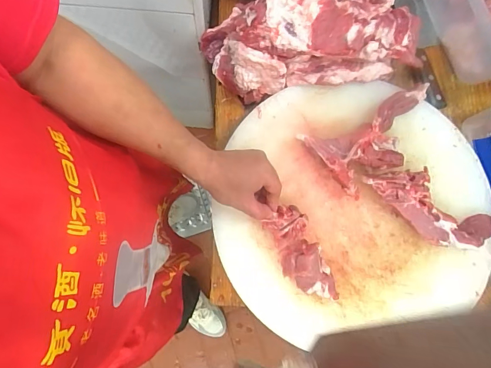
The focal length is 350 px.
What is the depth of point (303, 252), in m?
0.48
